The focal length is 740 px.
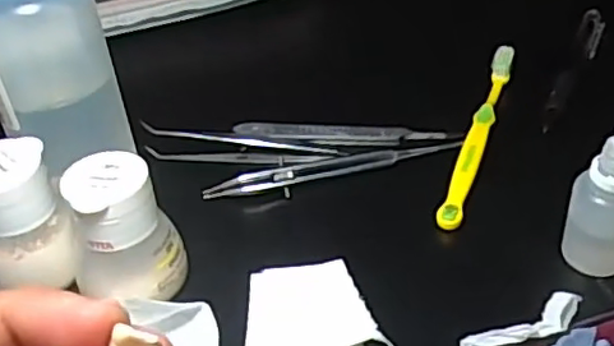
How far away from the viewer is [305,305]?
0.33m

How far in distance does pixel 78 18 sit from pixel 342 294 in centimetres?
18.0

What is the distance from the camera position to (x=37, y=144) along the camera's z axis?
33.7cm

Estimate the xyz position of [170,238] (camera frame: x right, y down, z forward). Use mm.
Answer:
(-62, 30, 339)

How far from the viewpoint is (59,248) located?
346 mm

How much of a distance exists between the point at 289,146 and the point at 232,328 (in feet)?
0.41

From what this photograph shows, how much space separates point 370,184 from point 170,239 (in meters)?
0.11

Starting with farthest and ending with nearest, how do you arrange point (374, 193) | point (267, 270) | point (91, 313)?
point (374, 193)
point (267, 270)
point (91, 313)

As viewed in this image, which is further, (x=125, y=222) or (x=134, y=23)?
(x=134, y=23)

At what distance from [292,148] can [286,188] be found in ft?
0.10

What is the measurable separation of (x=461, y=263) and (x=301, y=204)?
0.09 metres

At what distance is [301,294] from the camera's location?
33.2cm

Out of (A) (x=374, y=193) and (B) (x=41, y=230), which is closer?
(B) (x=41, y=230)

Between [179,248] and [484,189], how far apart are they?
0.523 ft

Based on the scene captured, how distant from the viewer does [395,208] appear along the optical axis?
0.38 metres

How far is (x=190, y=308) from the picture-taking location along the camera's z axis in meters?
0.33

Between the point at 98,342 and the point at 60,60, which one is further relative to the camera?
the point at 60,60

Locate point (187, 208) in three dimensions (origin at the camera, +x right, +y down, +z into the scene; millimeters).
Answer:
(-63, 19, 389)

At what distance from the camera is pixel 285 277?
34.0cm

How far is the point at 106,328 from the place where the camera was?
0.15 metres

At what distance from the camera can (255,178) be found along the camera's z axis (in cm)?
39.3

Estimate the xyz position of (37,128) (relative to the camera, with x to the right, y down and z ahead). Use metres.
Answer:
(-0.130, -0.022, 0.362)

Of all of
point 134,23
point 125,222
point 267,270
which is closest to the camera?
point 125,222
